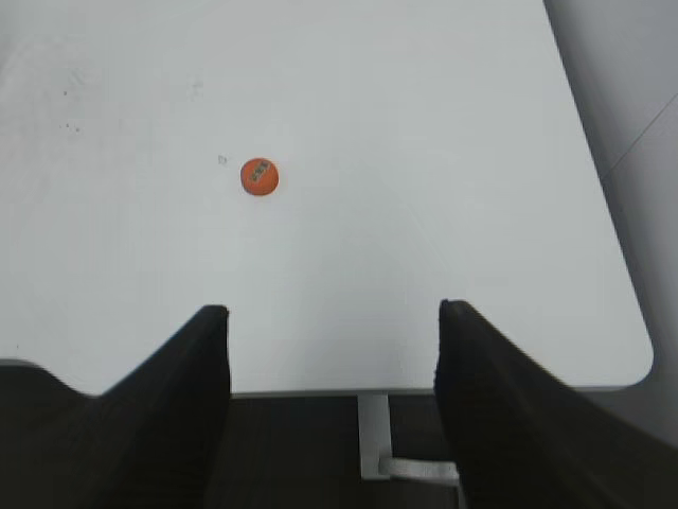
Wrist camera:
- How far off is the orange cap from whoever took this picture? Round it.
- 0.40 metres
- Is the orange cap's width under 0.051 metres?
- Yep
